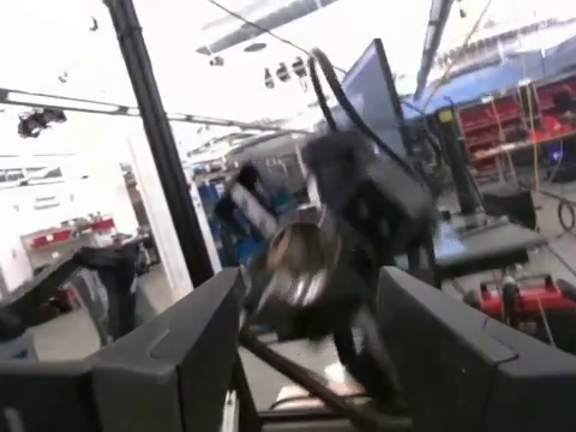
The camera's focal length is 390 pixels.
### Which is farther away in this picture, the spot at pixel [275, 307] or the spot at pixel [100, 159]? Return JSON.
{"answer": "spot at pixel [100, 159]"}

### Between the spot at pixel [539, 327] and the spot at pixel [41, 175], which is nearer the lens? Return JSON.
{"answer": "spot at pixel [539, 327]"}

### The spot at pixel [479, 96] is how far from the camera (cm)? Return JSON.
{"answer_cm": 402}

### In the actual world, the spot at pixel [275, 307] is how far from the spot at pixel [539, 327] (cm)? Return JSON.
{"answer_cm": 221}

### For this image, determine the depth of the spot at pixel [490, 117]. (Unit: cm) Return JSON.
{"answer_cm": 407}

